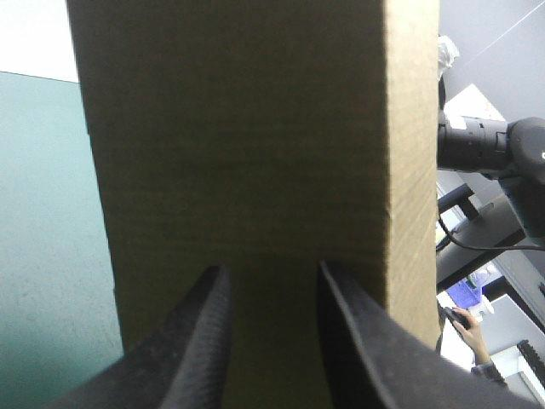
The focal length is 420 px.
What is the distance between the camera and pixel (152, 285)?

Its depth is about 0.149 m.

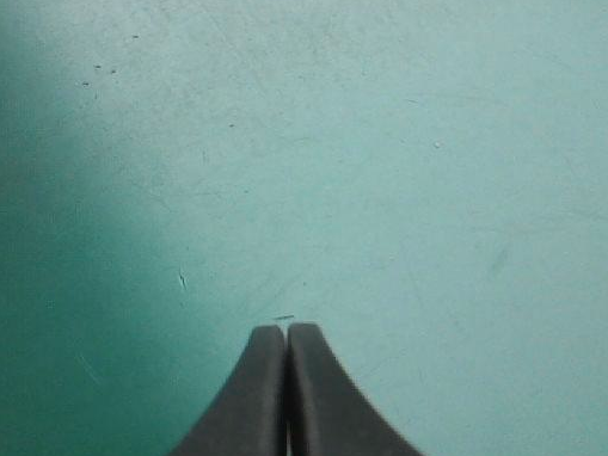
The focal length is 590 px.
What is the distance between the camera and pixel (49, 304)?

Its depth is about 0.257 m.

